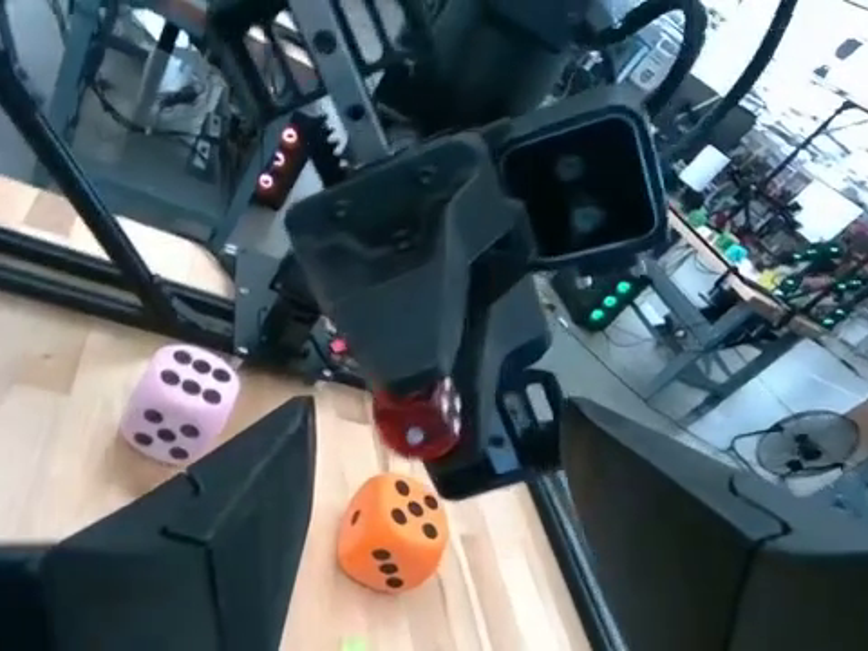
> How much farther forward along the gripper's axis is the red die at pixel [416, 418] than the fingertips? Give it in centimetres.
1.6 cm
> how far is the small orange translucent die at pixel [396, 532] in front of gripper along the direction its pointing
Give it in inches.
12.7 in
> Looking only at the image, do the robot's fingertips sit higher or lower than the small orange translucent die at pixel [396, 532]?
higher
